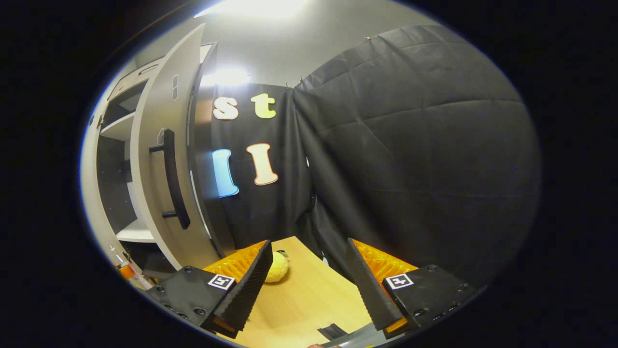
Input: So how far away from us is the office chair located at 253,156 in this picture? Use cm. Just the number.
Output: Not in view.
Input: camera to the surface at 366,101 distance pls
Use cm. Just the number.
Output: 53.2
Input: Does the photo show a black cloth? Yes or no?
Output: Yes.
